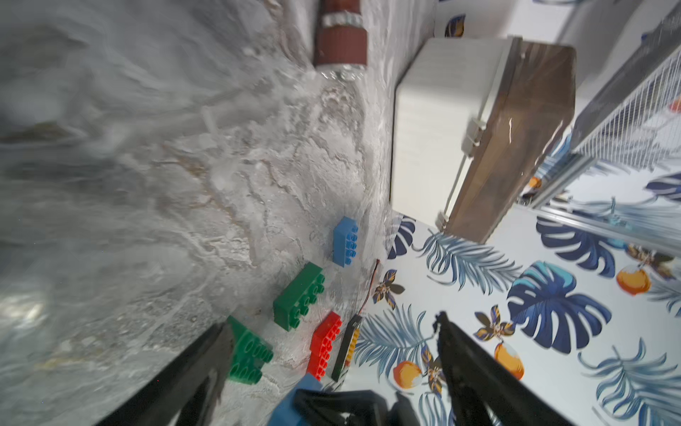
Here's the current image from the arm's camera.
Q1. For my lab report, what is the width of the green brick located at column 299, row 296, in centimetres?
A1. about 3.1 cm

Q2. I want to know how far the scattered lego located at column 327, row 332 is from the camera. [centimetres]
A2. about 38.4 cm

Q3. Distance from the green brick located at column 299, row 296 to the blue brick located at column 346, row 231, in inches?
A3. about 4.2 in

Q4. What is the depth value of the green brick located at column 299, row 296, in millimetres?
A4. about 247 mm

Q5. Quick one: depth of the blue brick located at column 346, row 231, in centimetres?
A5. about 32.1 cm

